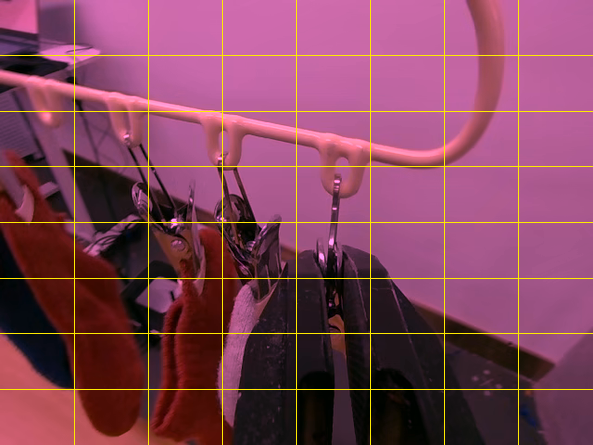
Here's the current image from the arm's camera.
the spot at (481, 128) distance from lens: 9.7 cm.
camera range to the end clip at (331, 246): 10.2 cm.
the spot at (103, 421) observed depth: 23.0 cm.
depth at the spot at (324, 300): 7.4 cm.
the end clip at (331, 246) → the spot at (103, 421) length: 22.2 cm.
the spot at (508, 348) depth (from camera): 97.0 cm.
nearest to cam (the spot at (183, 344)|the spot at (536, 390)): The spot at (183, 344).
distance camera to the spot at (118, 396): 23.7 cm.
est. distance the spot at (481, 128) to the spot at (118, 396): 26.1 cm.
